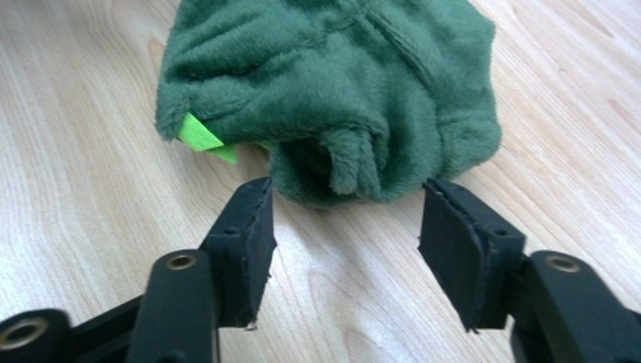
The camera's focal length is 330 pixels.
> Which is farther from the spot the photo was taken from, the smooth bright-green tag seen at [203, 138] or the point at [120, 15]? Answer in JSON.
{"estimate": "point at [120, 15]"}
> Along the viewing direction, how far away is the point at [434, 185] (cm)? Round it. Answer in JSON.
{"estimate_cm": 10}
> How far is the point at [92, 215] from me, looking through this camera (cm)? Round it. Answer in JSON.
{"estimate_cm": 14}
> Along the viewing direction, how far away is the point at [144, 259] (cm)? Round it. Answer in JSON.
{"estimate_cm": 14}
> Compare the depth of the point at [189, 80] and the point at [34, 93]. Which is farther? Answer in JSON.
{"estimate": "point at [34, 93]"}
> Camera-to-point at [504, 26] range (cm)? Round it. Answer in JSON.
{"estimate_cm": 23}
